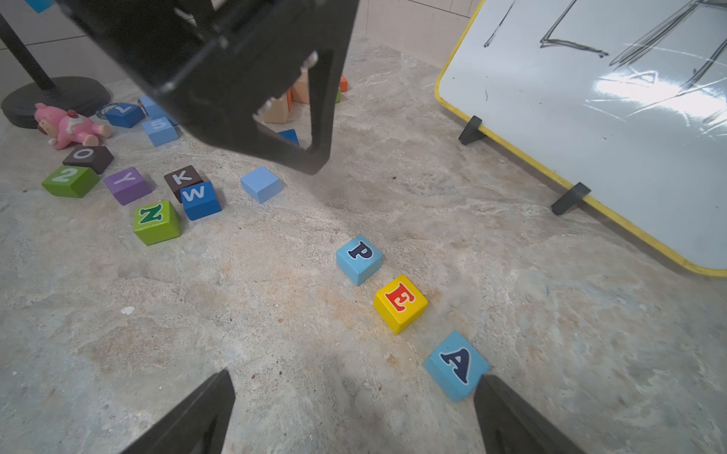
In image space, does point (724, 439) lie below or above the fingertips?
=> Below
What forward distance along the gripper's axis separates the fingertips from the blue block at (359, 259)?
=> Roughly 12.1 cm
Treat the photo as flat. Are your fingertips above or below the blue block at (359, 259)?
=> Below
